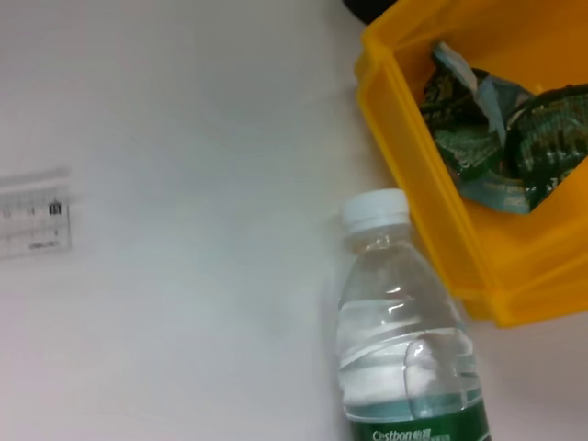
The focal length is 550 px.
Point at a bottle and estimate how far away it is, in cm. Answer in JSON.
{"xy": [409, 381], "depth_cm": 22.4}
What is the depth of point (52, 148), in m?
0.264
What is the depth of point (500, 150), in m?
0.259
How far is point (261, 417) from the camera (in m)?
0.261
